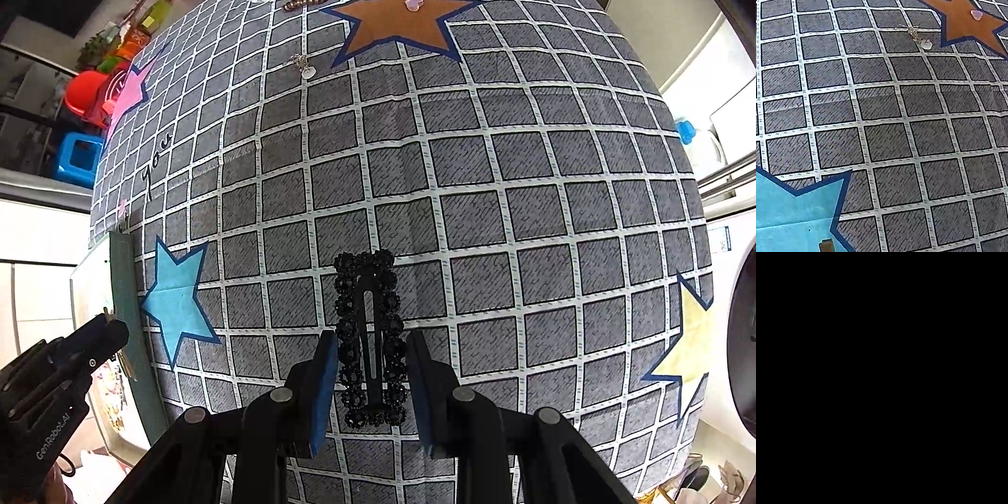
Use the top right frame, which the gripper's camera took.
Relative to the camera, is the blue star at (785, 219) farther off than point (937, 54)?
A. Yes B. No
B
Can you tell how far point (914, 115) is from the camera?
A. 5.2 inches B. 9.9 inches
B
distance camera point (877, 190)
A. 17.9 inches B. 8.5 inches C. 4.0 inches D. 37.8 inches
B
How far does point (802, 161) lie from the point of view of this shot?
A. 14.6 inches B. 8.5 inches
B
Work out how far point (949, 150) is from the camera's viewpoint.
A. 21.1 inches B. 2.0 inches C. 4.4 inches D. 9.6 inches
D
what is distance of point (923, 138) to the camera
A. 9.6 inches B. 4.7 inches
A
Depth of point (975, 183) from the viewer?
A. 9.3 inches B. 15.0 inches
A
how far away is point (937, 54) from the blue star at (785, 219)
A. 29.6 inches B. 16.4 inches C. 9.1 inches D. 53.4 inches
C
